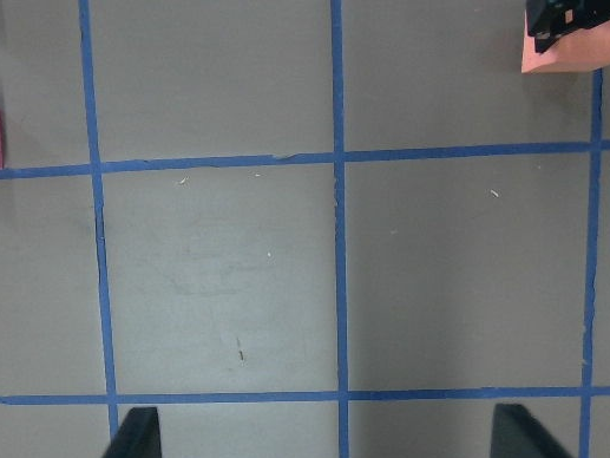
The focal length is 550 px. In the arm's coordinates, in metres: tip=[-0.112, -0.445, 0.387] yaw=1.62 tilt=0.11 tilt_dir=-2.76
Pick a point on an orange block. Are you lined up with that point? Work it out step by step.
Orange block: pixel (586, 50)
Where the gripper would land: (320, 279)
Offset right in the image ≈ 0.218 m
Offset up in the image ≈ 0.193 m
Image right, in the arm's axes = (cos(yaw), sin(yaw)) = (cos(1.62), sin(1.62)) = (-0.049, 0.999)
Image up, in the arm's axes = (-sin(yaw), cos(yaw)) = (-0.999, -0.049)
Move = offset right * image right + offset up * image up = 0.218 * (-0.049, 0.999) + 0.193 * (-0.999, -0.049) = (-0.203, 0.208) m
Goal = tip + move = (-0.112, -0.445) + (-0.203, 0.208) = (-0.315, -0.237) m
Distance to move = sqrt((-0.203)^2 + 0.208^2) = 0.291 m
Lined up (within 0.02 m)? 0.291 >= 0.02, so no
